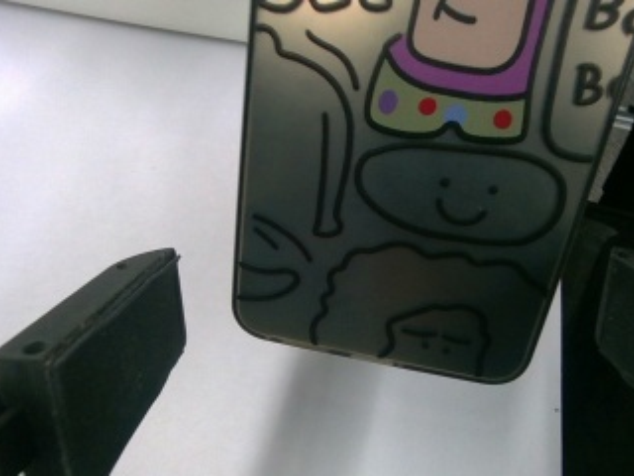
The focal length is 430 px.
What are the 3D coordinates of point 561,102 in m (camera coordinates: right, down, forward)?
(0.050, -0.028, 0.085)

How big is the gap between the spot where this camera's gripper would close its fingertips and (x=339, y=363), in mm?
66

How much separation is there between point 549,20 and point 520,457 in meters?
0.135

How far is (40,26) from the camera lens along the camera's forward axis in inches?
10.91

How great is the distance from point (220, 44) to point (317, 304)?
0.703ft

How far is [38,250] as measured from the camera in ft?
0.635

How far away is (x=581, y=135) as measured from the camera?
8.6 cm

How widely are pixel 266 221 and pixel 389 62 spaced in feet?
0.150

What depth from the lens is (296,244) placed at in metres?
0.106

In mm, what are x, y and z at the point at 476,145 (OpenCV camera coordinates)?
(35, -20, 91)

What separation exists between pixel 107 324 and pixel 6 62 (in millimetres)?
269

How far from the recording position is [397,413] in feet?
0.503

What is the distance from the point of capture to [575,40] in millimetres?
81

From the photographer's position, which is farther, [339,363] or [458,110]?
[339,363]

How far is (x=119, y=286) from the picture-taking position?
0.074 m

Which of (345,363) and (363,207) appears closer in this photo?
(363,207)

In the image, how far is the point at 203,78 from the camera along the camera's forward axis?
250 mm

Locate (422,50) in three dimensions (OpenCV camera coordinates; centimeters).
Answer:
(2.2, -3.9, 8.8)

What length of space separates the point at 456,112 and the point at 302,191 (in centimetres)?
3.9

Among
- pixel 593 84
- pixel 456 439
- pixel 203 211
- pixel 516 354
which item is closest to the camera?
pixel 593 84

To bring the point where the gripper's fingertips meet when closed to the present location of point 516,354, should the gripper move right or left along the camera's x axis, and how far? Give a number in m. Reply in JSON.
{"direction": "right", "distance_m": 0.032}

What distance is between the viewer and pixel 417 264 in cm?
10.2

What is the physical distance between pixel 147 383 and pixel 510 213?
82 mm

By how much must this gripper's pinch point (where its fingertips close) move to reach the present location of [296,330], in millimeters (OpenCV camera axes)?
(-22, 17, 1)

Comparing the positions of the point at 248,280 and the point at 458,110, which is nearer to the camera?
the point at 458,110

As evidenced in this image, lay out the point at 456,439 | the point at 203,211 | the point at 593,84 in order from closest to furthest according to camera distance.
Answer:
the point at 593,84, the point at 456,439, the point at 203,211

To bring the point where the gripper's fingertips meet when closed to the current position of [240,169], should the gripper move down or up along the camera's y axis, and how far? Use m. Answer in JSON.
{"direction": "up", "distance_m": 0.024}
